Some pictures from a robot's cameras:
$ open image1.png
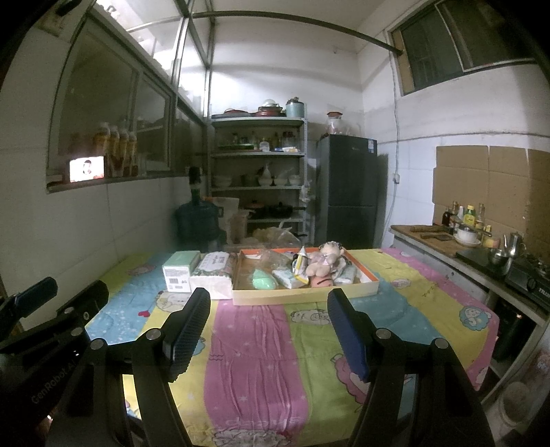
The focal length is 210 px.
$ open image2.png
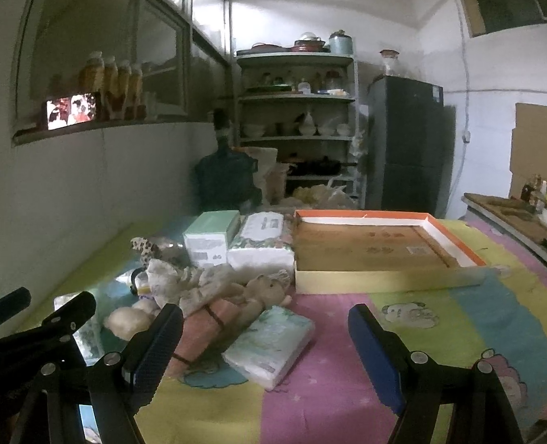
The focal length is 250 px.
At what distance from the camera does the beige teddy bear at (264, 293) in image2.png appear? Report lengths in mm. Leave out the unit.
264
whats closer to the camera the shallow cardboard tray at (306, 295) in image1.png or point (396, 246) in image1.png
shallow cardboard tray at (306, 295) in image1.png
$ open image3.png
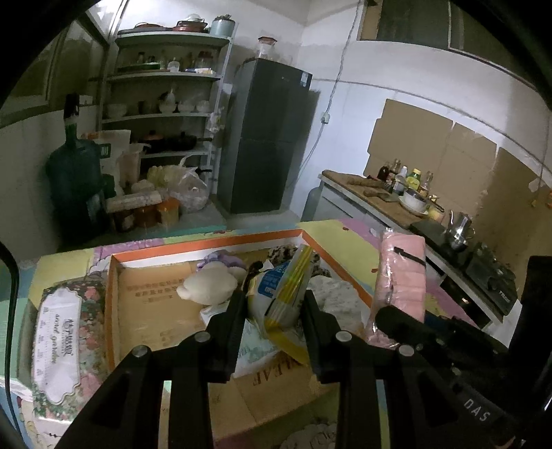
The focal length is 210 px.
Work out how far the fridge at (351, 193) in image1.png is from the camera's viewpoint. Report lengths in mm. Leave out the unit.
2033
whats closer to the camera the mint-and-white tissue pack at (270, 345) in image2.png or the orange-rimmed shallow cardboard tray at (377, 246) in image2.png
mint-and-white tissue pack
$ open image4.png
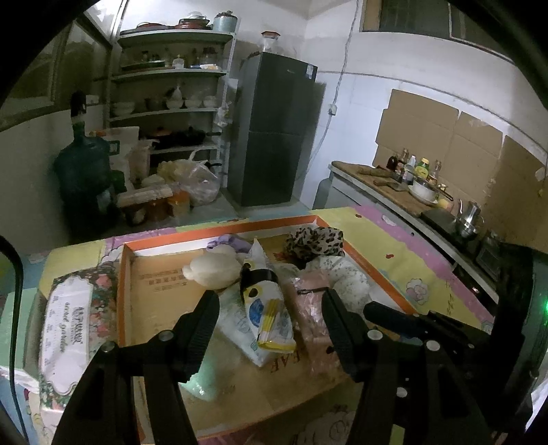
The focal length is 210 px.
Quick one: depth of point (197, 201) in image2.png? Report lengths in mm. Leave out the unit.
1124
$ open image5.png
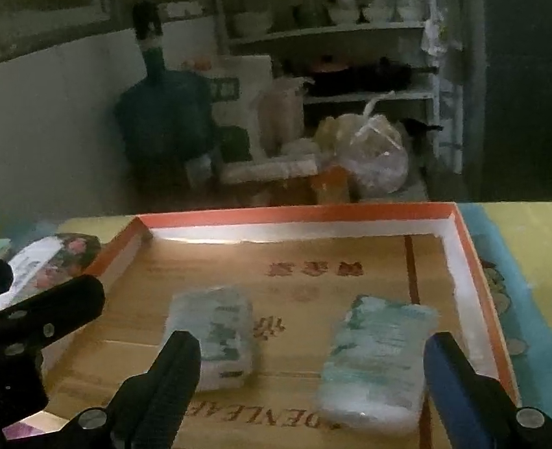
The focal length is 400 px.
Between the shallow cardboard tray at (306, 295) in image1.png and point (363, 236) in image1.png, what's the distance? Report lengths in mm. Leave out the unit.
2066
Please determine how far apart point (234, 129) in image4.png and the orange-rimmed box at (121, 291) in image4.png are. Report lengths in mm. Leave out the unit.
2006
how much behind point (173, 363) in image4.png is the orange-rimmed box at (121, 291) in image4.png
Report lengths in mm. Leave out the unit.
105
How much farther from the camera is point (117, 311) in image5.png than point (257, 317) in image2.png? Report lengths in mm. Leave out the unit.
63
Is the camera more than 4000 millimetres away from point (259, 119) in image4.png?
No
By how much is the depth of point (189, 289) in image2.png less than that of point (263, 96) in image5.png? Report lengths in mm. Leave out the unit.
1078
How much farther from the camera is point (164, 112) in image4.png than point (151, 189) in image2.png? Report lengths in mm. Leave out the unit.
579
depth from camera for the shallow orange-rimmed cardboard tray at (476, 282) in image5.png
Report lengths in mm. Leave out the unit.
233
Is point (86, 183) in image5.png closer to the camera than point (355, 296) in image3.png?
No
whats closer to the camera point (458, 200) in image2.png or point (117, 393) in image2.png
point (117, 393) in image2.png
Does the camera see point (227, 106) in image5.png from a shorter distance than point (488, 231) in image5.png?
No
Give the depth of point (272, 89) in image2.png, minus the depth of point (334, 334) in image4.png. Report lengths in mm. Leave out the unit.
1760
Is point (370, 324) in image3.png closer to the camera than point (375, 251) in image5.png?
Yes
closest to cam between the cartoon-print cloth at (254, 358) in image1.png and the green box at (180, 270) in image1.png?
cartoon-print cloth
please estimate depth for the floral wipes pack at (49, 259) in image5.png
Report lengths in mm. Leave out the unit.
287
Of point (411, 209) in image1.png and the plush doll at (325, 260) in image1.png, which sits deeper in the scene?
point (411, 209) in image1.png
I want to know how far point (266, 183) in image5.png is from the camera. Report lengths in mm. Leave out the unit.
1012
